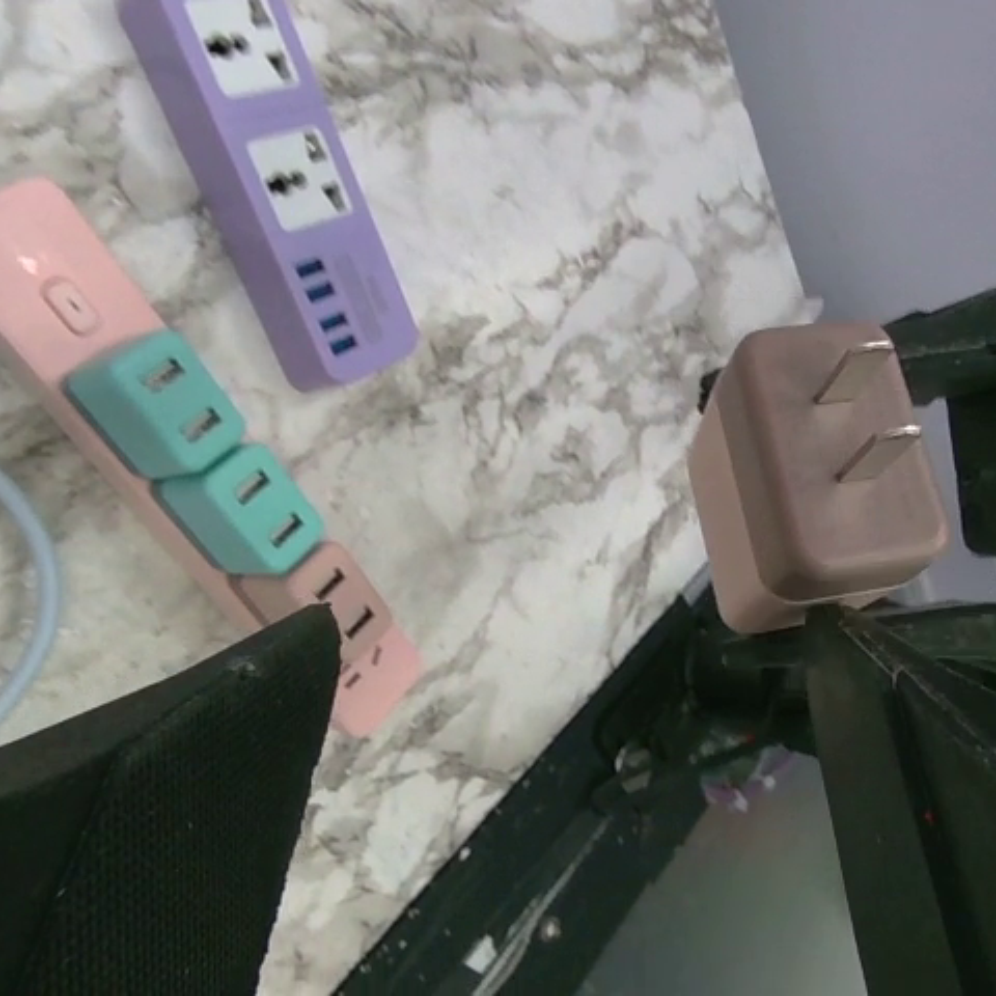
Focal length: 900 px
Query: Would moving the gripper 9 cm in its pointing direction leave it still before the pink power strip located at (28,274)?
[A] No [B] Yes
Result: B
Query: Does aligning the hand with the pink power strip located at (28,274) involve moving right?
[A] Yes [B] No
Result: B
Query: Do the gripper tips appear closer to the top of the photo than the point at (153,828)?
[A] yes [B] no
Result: A
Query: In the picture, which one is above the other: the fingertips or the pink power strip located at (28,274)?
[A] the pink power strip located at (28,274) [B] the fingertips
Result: A
